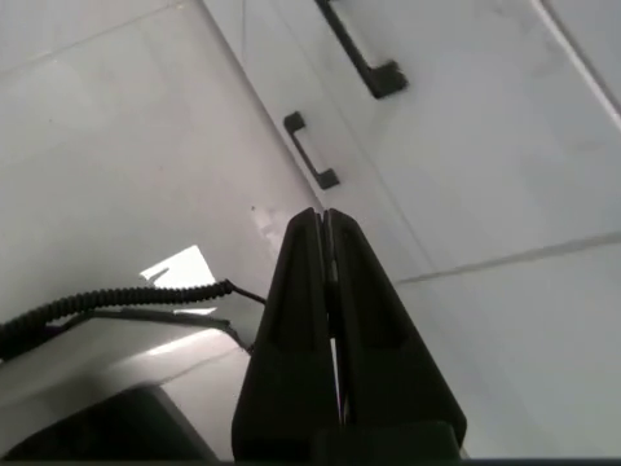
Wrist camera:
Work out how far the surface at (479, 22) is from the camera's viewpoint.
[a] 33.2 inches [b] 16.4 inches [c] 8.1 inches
c
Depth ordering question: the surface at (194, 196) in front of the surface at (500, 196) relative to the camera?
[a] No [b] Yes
a
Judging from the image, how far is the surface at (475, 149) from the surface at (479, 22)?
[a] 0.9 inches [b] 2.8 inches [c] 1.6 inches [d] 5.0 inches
b
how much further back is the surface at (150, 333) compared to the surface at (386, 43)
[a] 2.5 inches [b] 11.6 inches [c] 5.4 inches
c
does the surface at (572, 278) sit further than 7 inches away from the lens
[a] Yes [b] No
a
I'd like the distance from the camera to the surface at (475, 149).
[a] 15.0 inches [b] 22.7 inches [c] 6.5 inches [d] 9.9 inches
d
